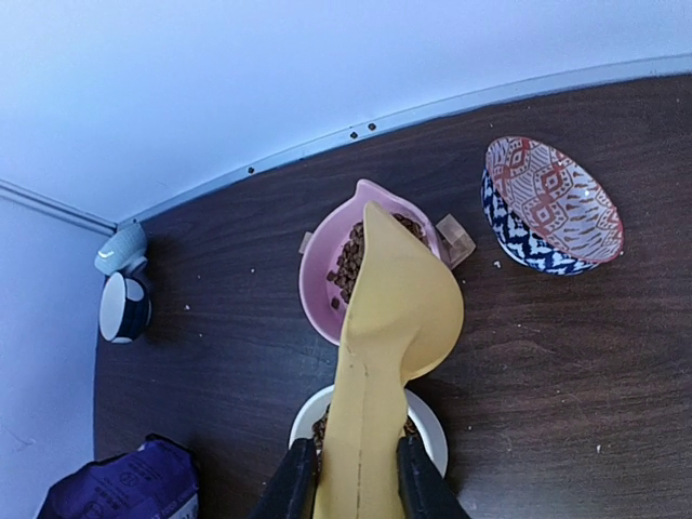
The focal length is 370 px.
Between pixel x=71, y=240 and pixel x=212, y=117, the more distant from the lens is pixel x=71, y=240.
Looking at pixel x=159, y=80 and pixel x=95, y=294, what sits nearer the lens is pixel x=159, y=80.
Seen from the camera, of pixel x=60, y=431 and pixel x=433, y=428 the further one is pixel x=60, y=431.
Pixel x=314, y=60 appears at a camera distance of 329mm.
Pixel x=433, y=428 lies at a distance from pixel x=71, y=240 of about 813mm.
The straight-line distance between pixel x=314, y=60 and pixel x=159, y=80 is 180mm.
